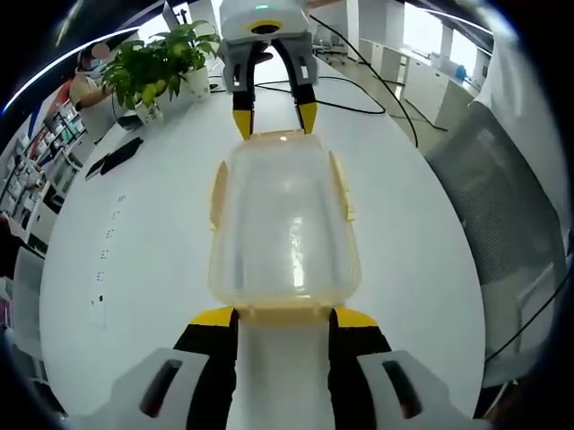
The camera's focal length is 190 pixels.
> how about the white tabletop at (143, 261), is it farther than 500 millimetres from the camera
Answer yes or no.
no
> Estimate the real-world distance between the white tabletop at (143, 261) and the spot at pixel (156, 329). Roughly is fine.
99 millimetres
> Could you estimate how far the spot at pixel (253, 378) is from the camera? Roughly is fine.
138 millimetres
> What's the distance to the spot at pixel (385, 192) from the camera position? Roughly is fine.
234 millimetres
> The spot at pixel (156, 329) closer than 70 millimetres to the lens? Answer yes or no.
no
